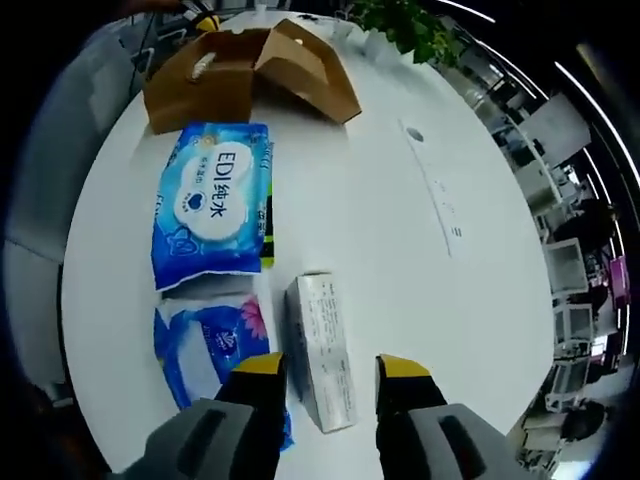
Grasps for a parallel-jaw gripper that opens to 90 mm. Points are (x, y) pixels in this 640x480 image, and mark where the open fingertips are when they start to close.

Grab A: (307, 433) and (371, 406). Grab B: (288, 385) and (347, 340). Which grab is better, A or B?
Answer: B

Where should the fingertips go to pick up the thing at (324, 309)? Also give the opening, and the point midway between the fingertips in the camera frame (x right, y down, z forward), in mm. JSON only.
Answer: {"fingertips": [[271, 362], [360, 352]], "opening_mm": 74, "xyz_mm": [-9, 81, 154]}

